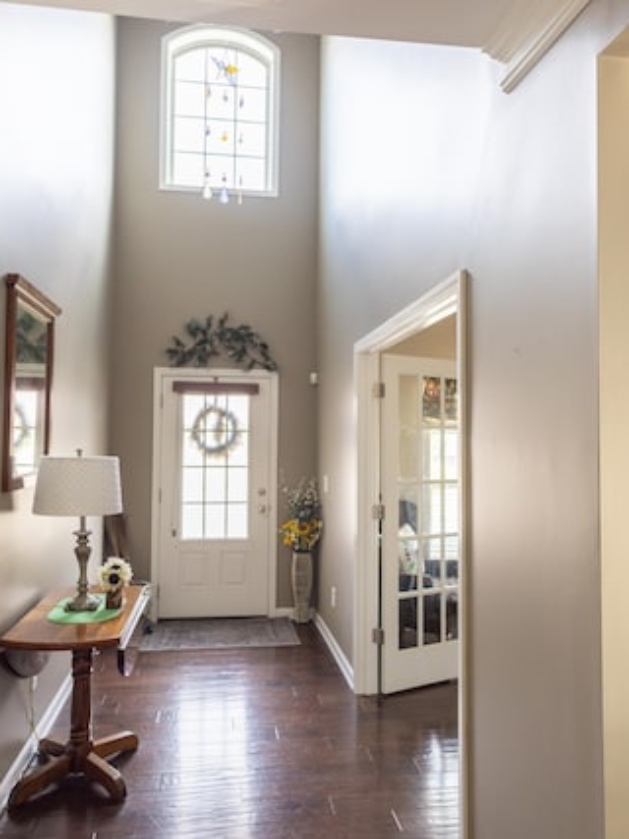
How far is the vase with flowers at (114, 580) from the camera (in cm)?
285.7
